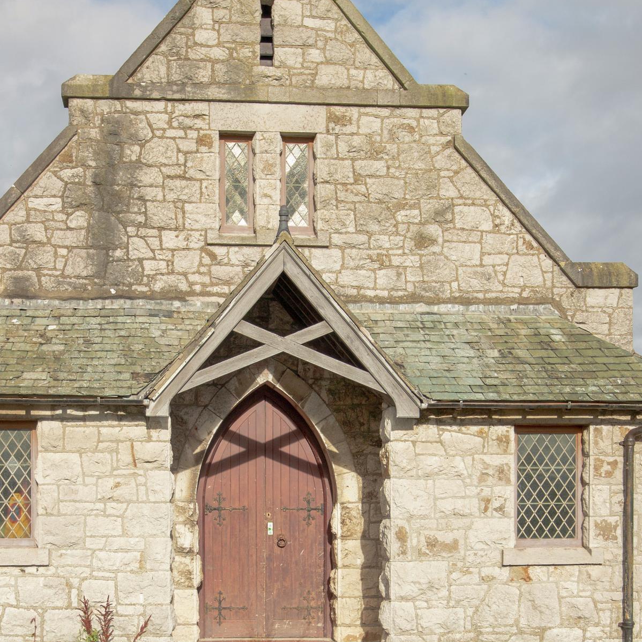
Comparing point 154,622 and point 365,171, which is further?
point 365,171

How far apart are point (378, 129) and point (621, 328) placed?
13.0 feet

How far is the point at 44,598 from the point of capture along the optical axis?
31.9 feet

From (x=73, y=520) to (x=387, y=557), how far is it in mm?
3390

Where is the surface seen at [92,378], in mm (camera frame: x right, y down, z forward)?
(-2467, 615, 9970)

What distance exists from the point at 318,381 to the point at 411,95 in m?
3.83

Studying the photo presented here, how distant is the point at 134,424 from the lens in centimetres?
990

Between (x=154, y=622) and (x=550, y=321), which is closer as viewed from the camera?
(x=154, y=622)

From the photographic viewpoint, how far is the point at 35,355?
33.6 ft

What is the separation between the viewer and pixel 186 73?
11.5 m

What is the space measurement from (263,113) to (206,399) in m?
3.62

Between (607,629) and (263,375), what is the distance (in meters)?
4.72

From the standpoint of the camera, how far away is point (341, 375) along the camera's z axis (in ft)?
33.4

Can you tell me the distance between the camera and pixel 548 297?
11.9m

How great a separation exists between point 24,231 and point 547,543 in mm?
7087

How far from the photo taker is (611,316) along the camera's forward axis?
39.4ft

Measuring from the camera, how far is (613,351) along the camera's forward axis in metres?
11.4

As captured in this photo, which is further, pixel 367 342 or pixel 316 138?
pixel 316 138

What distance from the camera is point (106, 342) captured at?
10.5 m

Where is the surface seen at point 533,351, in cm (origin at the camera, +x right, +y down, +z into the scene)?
(249, 35, 1109)

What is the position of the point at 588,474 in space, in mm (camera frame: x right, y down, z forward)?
(2986, 1713, 10621)
